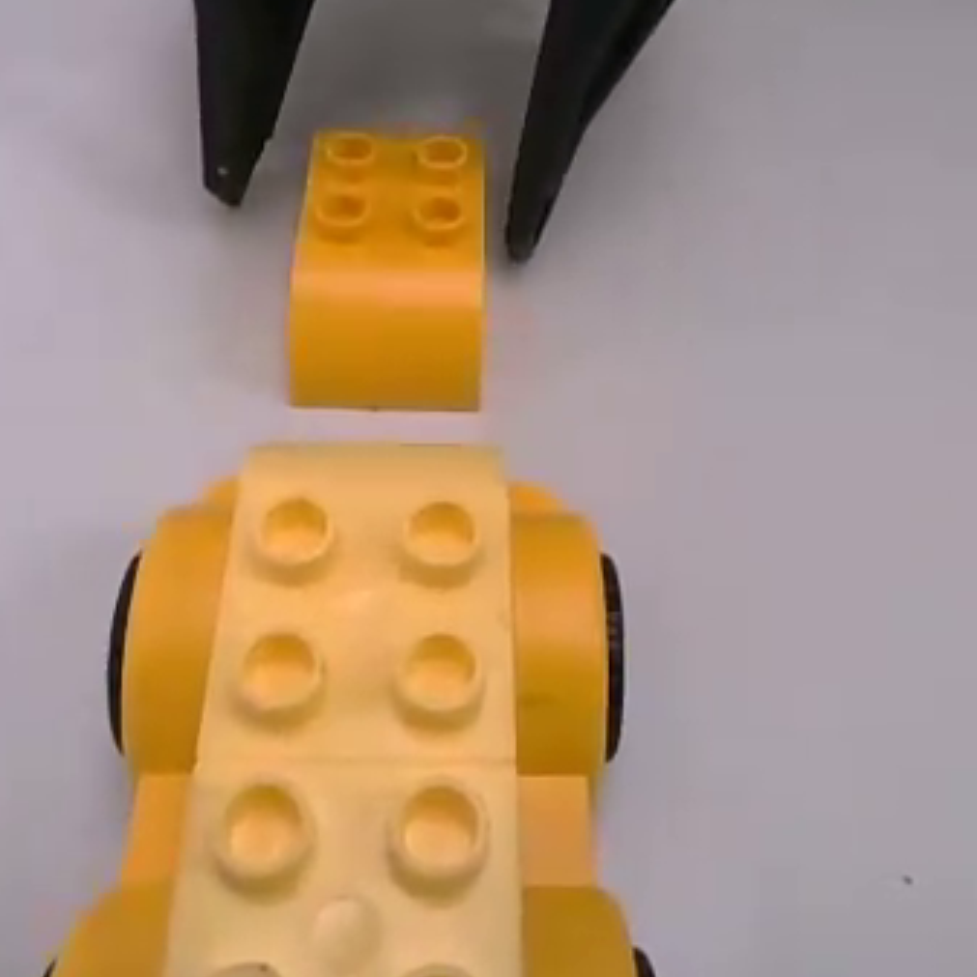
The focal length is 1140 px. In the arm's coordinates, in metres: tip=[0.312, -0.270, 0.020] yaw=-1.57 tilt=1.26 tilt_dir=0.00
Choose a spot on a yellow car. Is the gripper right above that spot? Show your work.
Yellow car: at (352, 604)
Where the gripper would land: (501, 826)
Gap right in the image ≈ -0.017 m
Gap up in the image ≈ 0.023 m
Image right, in the arm's axes = (cos(yaw), sin(yaw)) = (cos(-1.57), sin(-1.57)) = (0.001, -1.000)
Image up, in the arm's axes = (-sin(yaw), cos(yaw)) = (1.000, 0.001)
Move = gap right × image right + gap up × image up = -0.017 × (0.001, -1.000) + 0.023 × (1.000, 0.001) = (0.023, 0.017) m
Goal = tip + move = (0.312, -0.270) + (0.023, 0.017) = (0.335, -0.253) m
Length of the move = √(0.023² + 0.017²) = 0.029 m
Lined up (within 0.02 m)? 0.029 ≥ 0.02, so no
